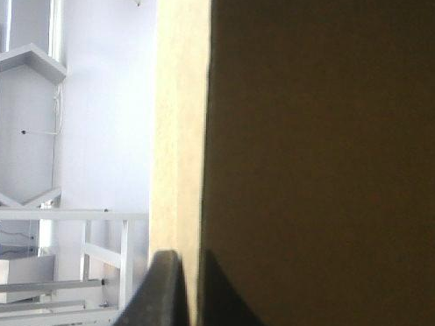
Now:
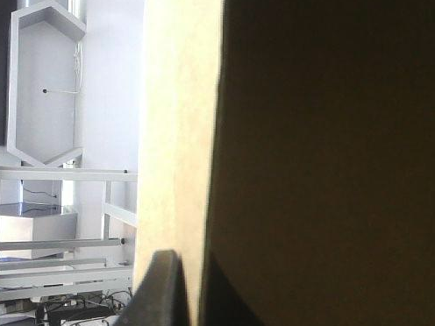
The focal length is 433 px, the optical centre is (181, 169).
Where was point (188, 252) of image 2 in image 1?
moved
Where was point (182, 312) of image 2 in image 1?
on the gripper
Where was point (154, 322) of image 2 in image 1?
on the gripper
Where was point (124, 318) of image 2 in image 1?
on the gripper
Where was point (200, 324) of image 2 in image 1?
on the gripper
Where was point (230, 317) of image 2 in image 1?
on the gripper
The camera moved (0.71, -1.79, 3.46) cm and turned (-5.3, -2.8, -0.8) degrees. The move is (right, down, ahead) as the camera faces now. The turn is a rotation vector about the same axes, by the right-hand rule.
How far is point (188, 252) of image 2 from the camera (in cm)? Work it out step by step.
Same point in image 1: it moved, so can't triangulate
Estimated depth ≈ 10.2 cm
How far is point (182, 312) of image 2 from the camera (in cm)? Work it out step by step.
Same point in image 1: it moves with the camera, so can't triangulate
Estimated depth ≈ 9.9 cm
